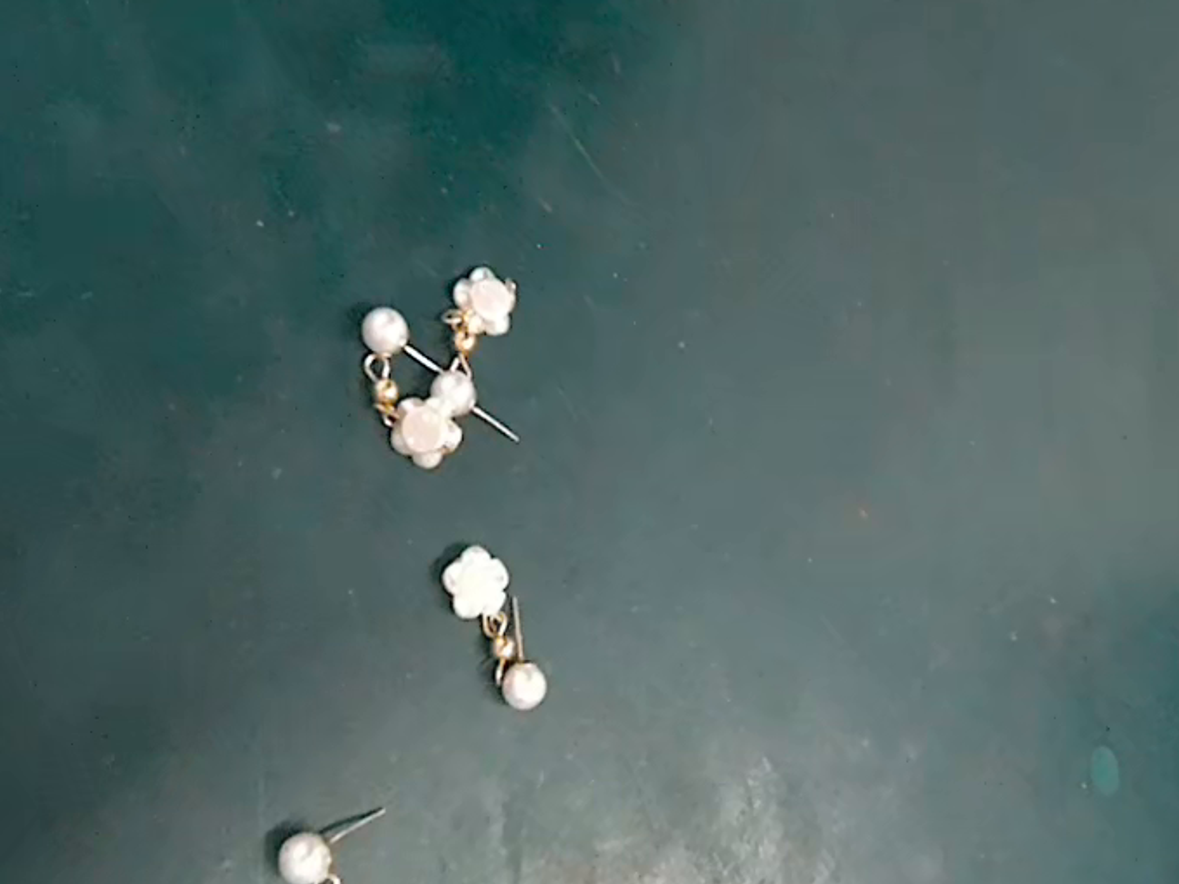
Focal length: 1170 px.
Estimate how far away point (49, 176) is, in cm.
18.3
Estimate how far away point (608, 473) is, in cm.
23.2
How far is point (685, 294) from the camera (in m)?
0.25
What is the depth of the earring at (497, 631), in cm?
19.7
